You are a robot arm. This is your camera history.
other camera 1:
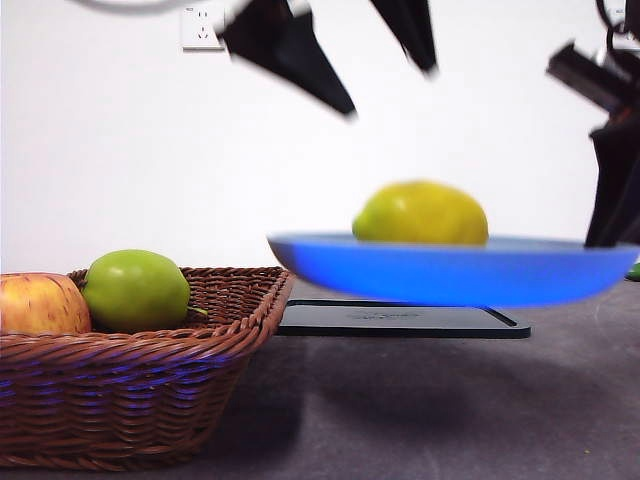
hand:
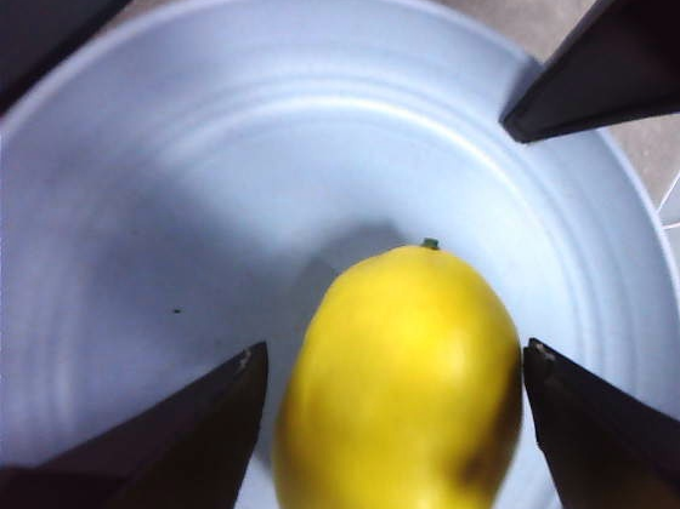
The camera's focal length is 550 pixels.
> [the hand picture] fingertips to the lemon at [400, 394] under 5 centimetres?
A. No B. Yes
B.
